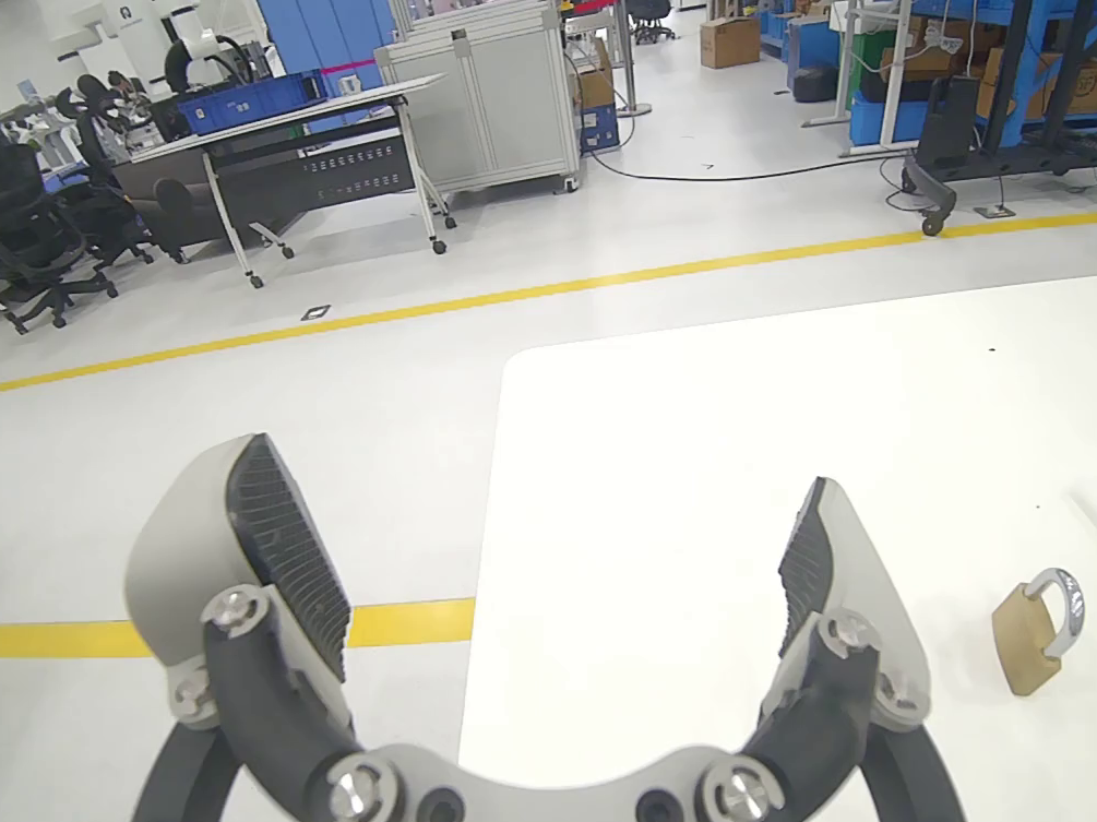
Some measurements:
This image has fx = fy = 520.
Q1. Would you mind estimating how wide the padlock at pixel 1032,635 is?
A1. 3.7 centimetres

